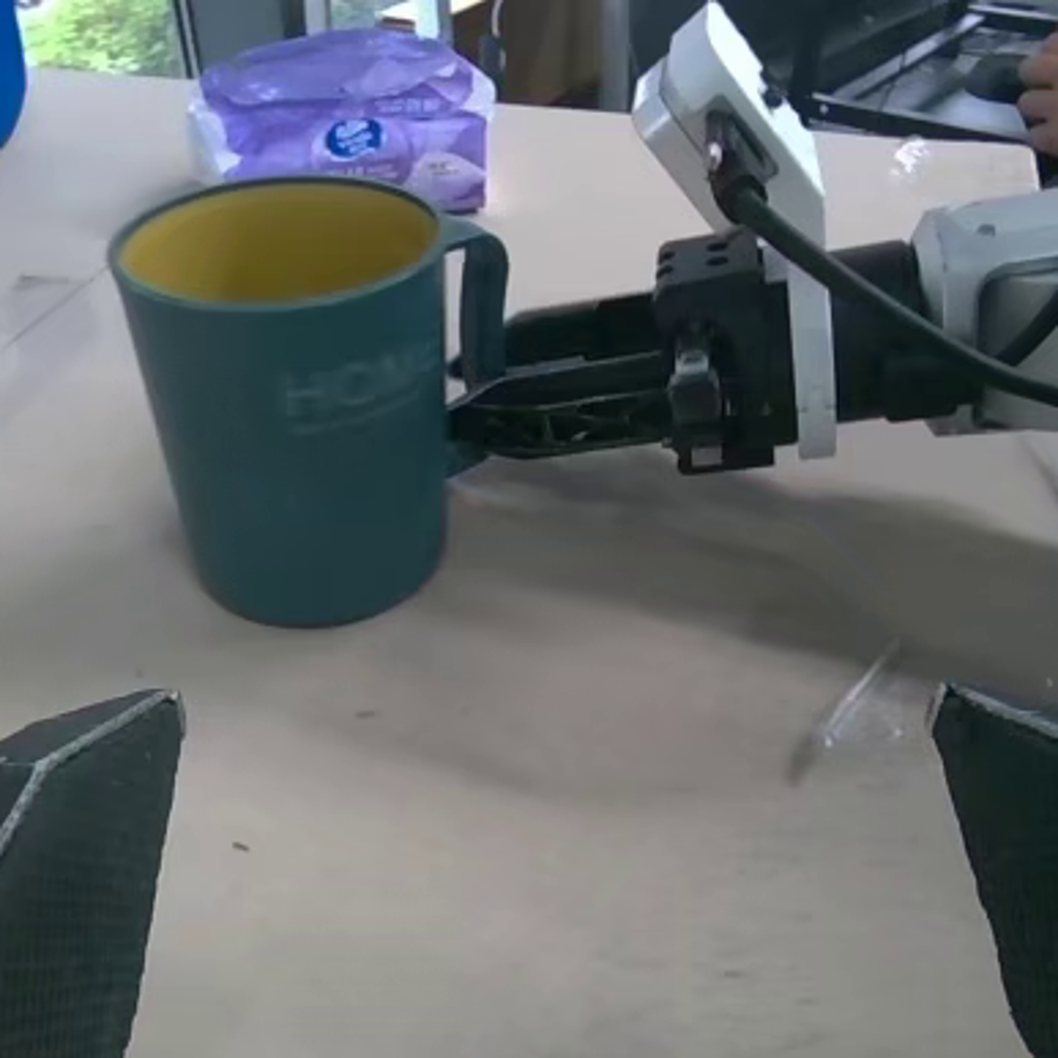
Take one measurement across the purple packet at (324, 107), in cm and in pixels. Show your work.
Physical span ~ 12.6 cm
Edges: (200, 90), (484, 129)
Apparent span = sqrt((484 - 200)**2 + (129 - 90)**2) = 287 px
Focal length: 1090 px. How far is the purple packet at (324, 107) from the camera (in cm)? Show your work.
Depth = focal length * physical span / apparent span = 1090 * 12.6 / 287 = 47.9 cm
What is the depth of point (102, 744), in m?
0.082
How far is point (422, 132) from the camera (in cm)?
46.4
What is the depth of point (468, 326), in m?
0.292
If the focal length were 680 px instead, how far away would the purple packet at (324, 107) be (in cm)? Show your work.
Depth = focal length * physical span / apparent span = 680 * 12.6 / 287 = 29.9 cm
